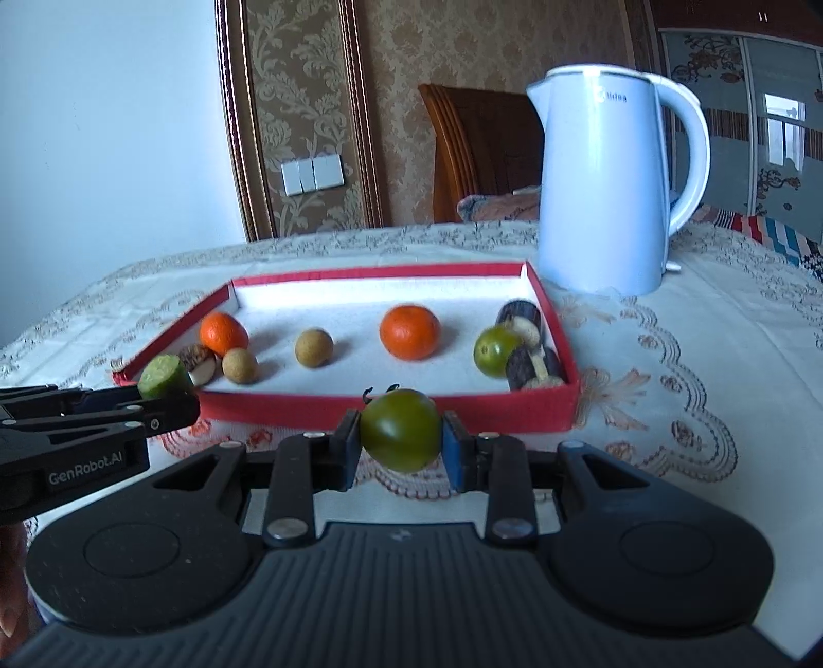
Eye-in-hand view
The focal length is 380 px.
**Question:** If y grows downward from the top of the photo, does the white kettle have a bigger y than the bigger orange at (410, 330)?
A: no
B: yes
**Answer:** A

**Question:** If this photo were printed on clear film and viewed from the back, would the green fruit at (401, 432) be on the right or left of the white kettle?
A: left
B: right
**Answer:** B

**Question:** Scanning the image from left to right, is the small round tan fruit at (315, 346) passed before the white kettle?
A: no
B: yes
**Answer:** B

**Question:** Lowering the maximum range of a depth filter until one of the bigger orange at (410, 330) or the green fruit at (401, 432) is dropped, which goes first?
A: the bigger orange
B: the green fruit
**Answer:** A

